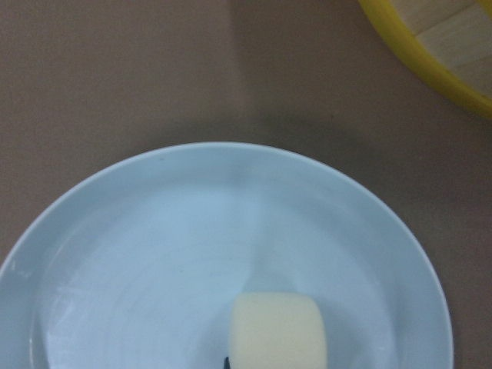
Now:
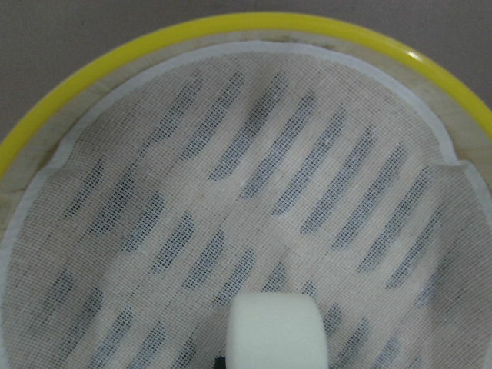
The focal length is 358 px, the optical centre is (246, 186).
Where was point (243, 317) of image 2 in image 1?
moved
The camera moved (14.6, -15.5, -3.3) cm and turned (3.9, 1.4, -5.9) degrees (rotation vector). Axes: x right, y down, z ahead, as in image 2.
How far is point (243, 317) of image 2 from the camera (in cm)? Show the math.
Same point in image 1: it moved, so can't triangulate
Estimated depth ≈ 12.7 cm
